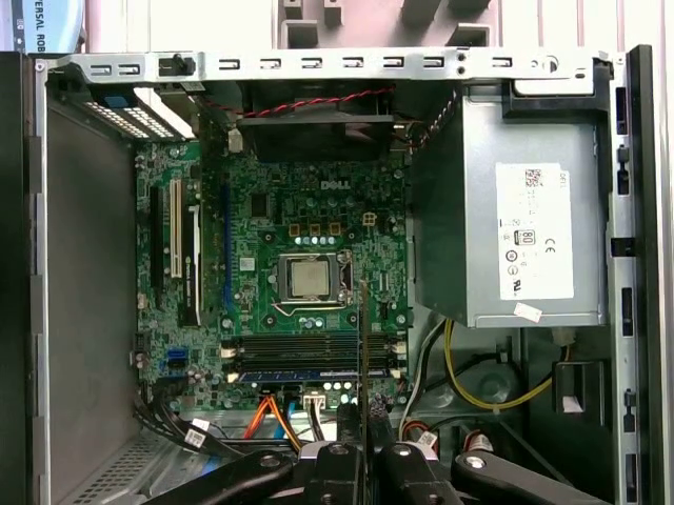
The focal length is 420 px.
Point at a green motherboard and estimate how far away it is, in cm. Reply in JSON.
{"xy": [258, 253], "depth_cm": 37.6}
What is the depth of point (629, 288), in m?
0.230
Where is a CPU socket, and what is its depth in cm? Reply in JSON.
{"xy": [314, 279], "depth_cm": 37.1}
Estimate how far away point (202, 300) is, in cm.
30.4
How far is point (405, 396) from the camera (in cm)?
37.5
